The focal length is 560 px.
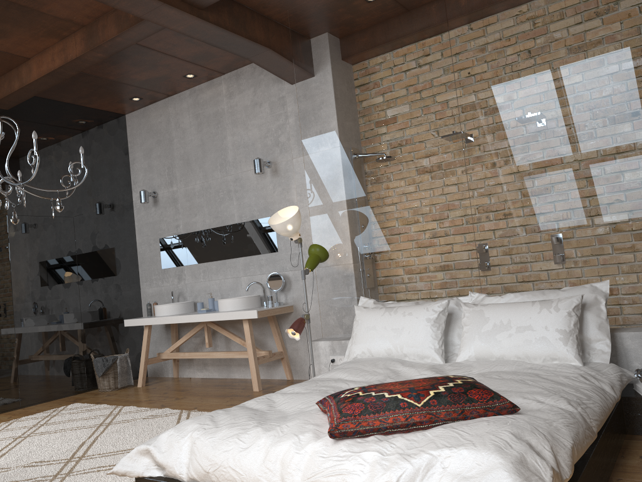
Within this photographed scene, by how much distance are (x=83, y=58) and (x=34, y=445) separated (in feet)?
10.5

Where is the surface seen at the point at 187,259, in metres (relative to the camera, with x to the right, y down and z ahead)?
(-1.58, 0.22, 6.55)

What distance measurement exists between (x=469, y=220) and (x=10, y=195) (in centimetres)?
475

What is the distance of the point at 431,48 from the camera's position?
4.13 meters

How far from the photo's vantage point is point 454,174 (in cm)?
404

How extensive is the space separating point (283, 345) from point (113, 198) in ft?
9.72

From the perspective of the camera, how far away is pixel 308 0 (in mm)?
4754

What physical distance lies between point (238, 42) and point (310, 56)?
622 millimetres

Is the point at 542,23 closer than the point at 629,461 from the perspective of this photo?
No

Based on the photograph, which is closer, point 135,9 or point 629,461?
point 629,461

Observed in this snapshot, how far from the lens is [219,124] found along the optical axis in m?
6.24

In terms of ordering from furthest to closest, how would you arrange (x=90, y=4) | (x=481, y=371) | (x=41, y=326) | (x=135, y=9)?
(x=41, y=326) → (x=90, y=4) → (x=135, y=9) → (x=481, y=371)

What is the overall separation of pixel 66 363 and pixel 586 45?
581 centimetres

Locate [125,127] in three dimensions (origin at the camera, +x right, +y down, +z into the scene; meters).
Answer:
(-2.52, -1.46, 7.18)

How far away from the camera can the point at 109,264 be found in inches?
265

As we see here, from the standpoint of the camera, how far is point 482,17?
3914 mm

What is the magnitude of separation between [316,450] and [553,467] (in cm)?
82

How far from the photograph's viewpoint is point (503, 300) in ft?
11.5

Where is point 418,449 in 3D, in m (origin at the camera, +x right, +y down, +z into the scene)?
(0.33, 0.71, 1.89)

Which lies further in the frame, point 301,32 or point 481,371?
point 301,32

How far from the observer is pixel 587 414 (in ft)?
7.60

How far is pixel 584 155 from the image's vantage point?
3.55 metres

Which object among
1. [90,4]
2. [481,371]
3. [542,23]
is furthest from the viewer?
[90,4]
